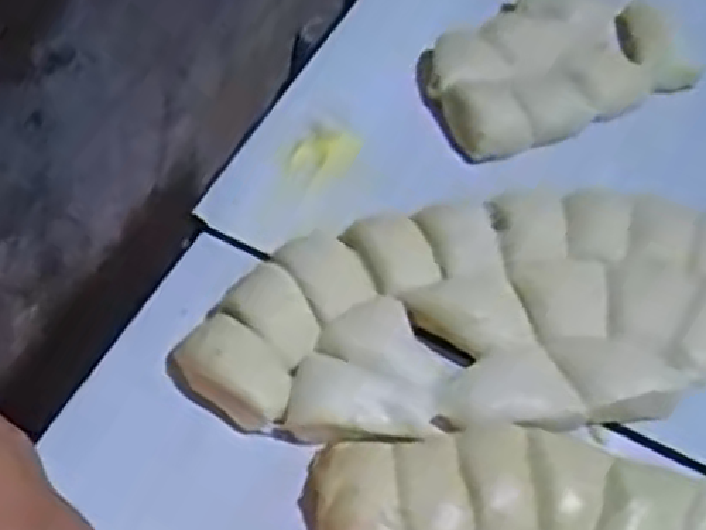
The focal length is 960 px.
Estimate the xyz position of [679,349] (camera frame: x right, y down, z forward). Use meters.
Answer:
(0.143, 0.039, 0.438)

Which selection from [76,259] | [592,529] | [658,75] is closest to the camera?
[592,529]

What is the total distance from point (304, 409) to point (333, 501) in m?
0.043

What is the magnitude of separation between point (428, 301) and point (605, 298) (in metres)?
0.081

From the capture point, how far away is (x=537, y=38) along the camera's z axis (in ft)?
1.829

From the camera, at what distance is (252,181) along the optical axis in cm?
46.9

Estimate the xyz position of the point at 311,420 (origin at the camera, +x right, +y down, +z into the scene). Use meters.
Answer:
(-0.017, 0.065, 0.398)

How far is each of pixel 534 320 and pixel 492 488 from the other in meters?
0.087

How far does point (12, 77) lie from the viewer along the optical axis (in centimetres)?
86.4

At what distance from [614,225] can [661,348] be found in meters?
0.064

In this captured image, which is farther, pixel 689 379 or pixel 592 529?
pixel 689 379

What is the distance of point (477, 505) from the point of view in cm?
38.1

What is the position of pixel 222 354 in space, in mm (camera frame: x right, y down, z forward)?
(-56, 39, 408)

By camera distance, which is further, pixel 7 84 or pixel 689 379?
pixel 7 84

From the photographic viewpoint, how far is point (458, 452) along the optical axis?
1.300ft

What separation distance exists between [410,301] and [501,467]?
0.281 ft

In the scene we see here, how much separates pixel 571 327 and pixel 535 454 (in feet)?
0.217

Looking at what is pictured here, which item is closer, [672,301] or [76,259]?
[672,301]

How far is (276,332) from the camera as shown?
0.412 m

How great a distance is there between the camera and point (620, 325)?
445mm

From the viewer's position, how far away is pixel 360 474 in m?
0.383

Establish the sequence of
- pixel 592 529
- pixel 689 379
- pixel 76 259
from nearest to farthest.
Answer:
pixel 592 529, pixel 689 379, pixel 76 259

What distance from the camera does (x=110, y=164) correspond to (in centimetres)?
105.6
